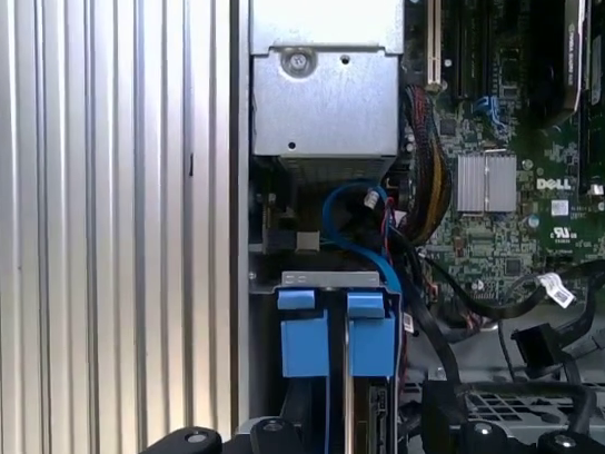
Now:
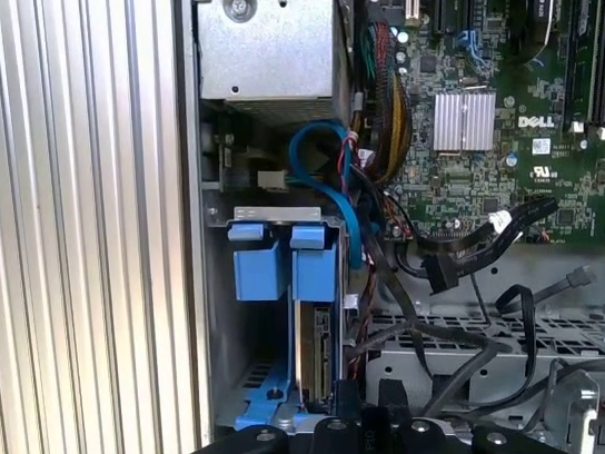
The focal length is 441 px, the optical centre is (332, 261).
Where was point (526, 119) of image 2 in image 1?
[544, 181]
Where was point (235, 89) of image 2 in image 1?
[291, 145]
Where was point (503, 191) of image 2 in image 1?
[525, 252]
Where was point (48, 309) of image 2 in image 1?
[20, 385]
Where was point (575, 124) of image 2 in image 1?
[595, 186]
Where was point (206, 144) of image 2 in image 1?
[250, 203]
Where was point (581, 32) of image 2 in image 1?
[593, 102]
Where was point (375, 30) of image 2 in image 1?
[412, 92]
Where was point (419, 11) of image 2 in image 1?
[441, 77]
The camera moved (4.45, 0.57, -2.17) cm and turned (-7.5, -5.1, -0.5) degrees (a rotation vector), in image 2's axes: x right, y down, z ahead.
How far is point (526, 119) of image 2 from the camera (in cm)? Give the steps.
Match in image 1: (544, 181)
Lens distortion: small
Without the rotation = (544, 181) rotated by (7.5, 5.1, 0.5) degrees = (604, 116)
Disparity in x = 604 - 526 = 78 px
Pixels from centre = 604 - 332 = 272 px
Depth = (focal length × move right - pixels from centre × move ahead) / disparity = (441 × 4.45 - 272 × (-2.17)) / 78 = (1962.45 - (-590.24)) / 78 = 2552.69 / 78 = 32.7 cm
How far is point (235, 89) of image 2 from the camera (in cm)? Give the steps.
Match in image 1: (291, 145)
Lens distortion: small
Without the rotation = (291, 145) rotated by (7.5, 5.1, 0.5) degrees = (331, 81)
Disparity in x = 331 - 235 = 96 px
Pixels from centre = 331 - 332 = -1 px
Depth = (focal length × move right - pixels from centre × move ahead) / disparity = (441 × 4.45 - (-1) × (-2.17)) / 96 = (1962.45 - 2.17) / 96 = 1960.28 / 96 = 20.4 cm
